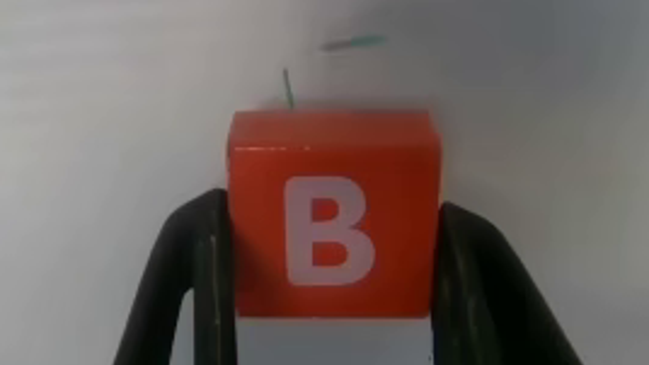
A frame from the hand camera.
Query: Which one is more in the foreground, point x=550, y=56 or point x=483, y=293?
Result: point x=483, y=293
Query: At what distance from the camera does point x=219, y=25 appear? [m]
Result: 0.134
Query: How far does point x=364, y=165 lie from the point of view of this shot? [m]
Result: 0.111
Query: Quick check: how far is point x=483, y=293 from point x=364, y=165? [m]
Result: 0.024
Query: Estimate the camera's range to point x=454, y=8. [m]
Result: 0.133
Query: So how far away from us is point x=485, y=230 in this picture? [m]
Result: 0.114
